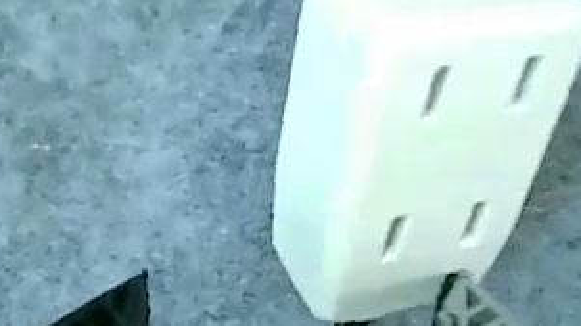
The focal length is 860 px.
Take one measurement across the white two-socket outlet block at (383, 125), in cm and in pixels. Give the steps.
Real span ≈ 3.2 cm
Edges: (286, 110), (544, 151)
Span in the image = √((544 - 286)² + (151 - 110)²) = 261 px
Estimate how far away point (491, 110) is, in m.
0.102
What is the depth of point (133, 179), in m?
0.125
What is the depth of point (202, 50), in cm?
11.3
